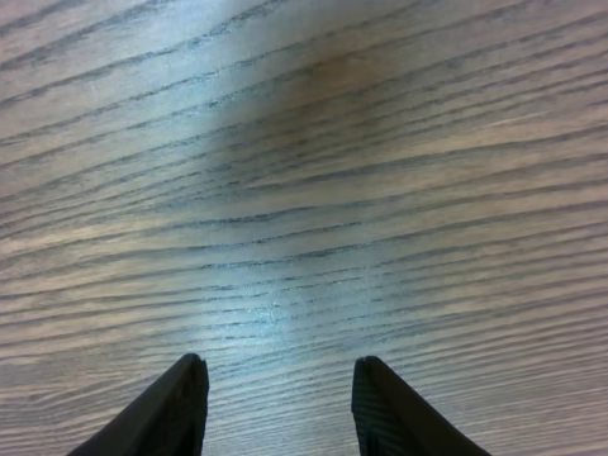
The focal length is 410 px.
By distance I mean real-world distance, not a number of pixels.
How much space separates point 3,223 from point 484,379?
0.20 metres

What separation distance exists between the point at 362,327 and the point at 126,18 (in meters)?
0.14

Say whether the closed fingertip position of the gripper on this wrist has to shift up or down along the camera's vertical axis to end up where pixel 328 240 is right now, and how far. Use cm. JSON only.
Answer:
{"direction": "up", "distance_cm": 3.0}

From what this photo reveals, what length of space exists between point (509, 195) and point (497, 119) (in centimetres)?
2.8

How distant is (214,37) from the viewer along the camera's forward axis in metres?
0.12

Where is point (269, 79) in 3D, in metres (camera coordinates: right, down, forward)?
(-0.011, -0.044, 0.122)

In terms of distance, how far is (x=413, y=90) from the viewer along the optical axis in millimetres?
126

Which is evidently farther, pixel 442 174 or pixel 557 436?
pixel 557 436

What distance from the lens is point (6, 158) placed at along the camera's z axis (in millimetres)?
128

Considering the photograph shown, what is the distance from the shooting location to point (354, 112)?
0.420 feet

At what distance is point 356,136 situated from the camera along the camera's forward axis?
13.1 cm

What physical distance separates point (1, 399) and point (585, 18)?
0.26m

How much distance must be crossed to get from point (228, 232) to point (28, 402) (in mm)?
128

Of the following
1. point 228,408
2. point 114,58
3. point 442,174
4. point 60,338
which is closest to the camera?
point 114,58

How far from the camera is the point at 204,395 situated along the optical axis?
0.10 metres

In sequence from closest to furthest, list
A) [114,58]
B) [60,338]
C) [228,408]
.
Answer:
[114,58] → [60,338] → [228,408]

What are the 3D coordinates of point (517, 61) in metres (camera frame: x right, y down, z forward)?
(0.063, -0.049, 0.124)

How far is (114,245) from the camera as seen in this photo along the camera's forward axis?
0.14 meters

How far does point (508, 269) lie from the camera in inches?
6.18

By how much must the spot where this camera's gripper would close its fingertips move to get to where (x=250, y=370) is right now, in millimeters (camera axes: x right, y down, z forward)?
(-17, 26, 79)

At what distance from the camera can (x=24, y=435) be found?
0.19 meters

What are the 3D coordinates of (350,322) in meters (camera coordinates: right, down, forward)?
(0.018, 0.037, 0.165)

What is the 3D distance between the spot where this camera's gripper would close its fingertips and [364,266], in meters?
0.07

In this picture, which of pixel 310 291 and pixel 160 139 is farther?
pixel 310 291

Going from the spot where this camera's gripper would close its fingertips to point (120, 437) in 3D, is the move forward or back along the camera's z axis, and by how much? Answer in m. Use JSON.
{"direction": "back", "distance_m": 0.038}

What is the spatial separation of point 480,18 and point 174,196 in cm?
10.8

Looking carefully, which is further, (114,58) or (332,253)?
(332,253)
